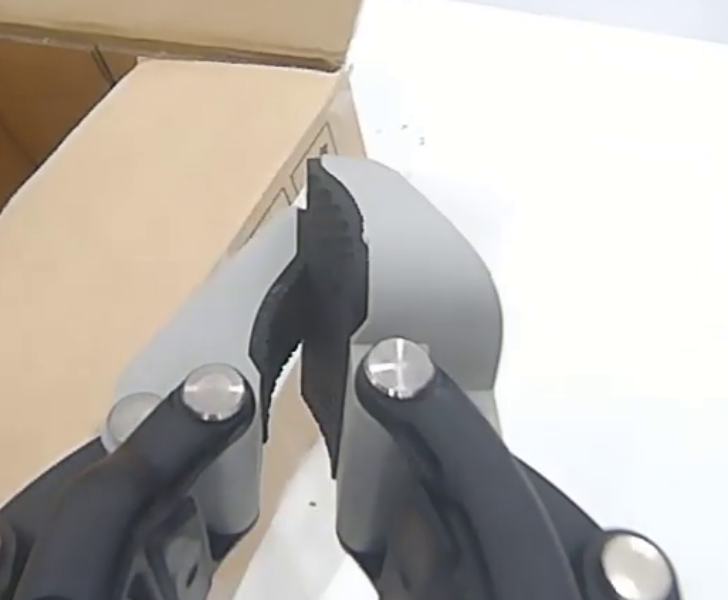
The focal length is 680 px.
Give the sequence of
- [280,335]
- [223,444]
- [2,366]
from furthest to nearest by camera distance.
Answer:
[2,366]
[280,335]
[223,444]

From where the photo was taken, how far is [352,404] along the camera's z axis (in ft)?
0.289

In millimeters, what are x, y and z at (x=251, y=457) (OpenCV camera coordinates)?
(-15, 20, 89)

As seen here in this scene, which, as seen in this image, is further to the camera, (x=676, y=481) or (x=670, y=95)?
(x=670, y=95)

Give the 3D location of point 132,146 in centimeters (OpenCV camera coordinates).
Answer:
(-10.1, -6.5, 27.8)

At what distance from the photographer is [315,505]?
0.346 m

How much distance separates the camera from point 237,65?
29.2 centimetres

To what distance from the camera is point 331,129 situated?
0.282 m

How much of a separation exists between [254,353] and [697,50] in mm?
471

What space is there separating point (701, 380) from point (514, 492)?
0.307 metres

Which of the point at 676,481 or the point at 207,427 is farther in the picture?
the point at 676,481

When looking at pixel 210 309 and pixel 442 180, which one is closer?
pixel 210 309

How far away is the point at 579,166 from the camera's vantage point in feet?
1.395

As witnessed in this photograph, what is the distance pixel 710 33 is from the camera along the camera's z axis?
1.337 meters

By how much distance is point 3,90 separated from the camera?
0.402m

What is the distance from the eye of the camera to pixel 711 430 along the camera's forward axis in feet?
1.088

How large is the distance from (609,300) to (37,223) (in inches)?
11.32

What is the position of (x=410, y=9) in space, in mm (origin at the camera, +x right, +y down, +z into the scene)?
(36, -241, 541)

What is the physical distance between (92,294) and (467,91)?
0.328 m

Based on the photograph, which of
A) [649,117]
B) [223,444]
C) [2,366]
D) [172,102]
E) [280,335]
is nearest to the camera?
[223,444]

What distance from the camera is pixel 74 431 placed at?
21.2 centimetres

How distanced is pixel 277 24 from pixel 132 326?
0.488 feet

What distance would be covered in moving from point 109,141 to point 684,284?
301mm
